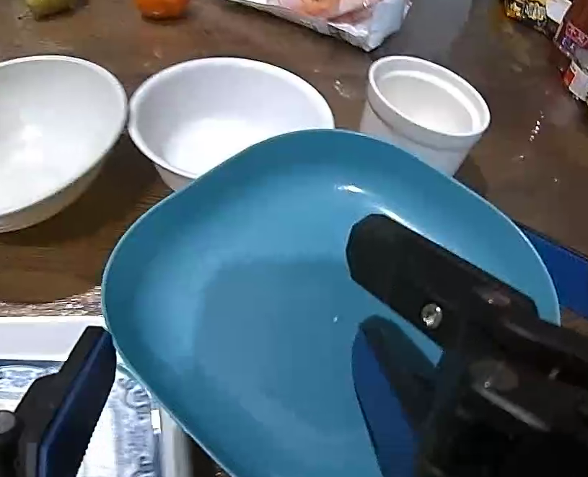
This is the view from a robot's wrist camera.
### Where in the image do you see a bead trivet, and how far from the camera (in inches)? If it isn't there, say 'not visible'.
not visible

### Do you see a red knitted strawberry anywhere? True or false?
False

### Tell me how much more distant the blue plate near (240, 299) is than the surface at (397, 292). If it isn't there, say 'not visible'.
1.8 inches

### Locate a snack bag with one point. If it isn't there, say 'not visible'.
(312, 0)

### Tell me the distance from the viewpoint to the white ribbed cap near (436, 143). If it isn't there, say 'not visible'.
not visible

### Less than 4 inches between the lens and the large white bowl near (9, 140)? True or false? If it isn't there, say 'not visible'.
False

